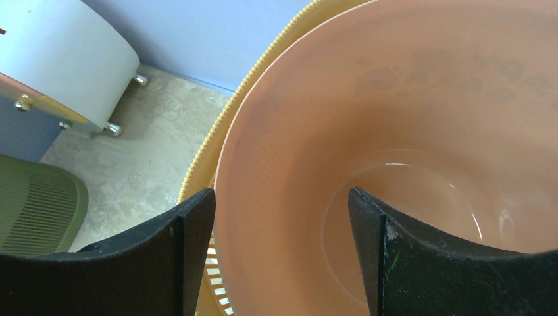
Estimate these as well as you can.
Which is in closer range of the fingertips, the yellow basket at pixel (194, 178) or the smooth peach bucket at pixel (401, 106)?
yellow basket
